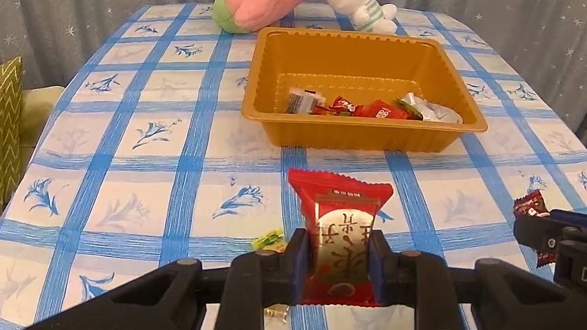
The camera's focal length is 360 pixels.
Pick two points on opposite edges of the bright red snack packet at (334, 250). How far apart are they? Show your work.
True size ≈ 5.8 cm
Opposite edges: (329, 304), (341, 175)
Apparent size = √((341 − 329)² + (304 − 175)²) = 130 px
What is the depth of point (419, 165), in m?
0.414
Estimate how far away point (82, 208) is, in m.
0.296
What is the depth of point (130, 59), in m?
0.518
